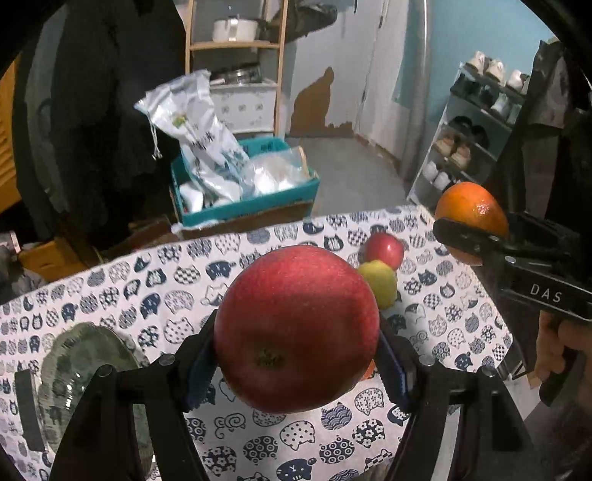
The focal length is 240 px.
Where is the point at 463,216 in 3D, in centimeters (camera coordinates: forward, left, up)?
(12.9, -11.4, 1.8)

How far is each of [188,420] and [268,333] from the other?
0.234 m

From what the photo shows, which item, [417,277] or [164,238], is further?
[164,238]

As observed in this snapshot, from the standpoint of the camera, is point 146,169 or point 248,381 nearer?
point 248,381

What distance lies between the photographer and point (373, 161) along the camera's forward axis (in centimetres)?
156.4

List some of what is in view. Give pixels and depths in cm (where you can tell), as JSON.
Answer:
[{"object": "wooden shelf", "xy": [236, 44]}, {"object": "shoe rack", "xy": [472, 135], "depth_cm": 79.3}, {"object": "teal crate", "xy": [244, 204], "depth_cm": 50.3}, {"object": "orange", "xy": [472, 211], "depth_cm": 12.5}, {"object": "big red apple", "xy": [297, 326], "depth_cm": 6.9}, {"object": "glass bowl", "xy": [80, 375]}]

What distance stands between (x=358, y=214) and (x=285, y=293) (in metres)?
0.421

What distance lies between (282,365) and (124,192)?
0.655 meters

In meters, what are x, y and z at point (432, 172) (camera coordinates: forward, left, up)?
(1.047, -0.715, 0.365)

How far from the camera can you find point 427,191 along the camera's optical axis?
44.58 inches

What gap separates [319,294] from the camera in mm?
75

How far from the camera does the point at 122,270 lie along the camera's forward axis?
0.309m

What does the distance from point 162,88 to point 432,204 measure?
1.299 metres

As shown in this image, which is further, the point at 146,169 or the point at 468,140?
the point at 468,140

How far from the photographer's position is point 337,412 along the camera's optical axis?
0.231 meters

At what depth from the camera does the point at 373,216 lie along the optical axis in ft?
1.545

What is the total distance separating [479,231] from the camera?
0.112 m

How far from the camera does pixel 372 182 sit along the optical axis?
1.339 m
